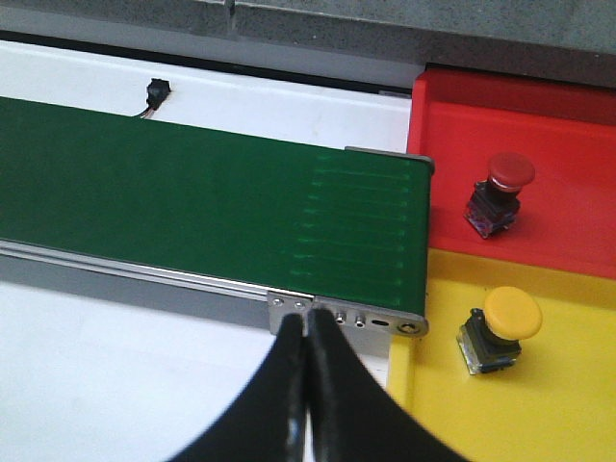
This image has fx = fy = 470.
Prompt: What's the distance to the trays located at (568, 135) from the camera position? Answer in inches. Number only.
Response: 20.9

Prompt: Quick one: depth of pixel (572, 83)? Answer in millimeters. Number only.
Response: 517

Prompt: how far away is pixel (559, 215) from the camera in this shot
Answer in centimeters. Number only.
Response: 46.1

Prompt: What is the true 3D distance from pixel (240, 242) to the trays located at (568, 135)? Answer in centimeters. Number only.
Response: 39.8

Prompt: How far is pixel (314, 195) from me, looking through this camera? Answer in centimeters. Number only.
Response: 38.4

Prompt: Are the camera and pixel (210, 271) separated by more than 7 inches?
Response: Yes

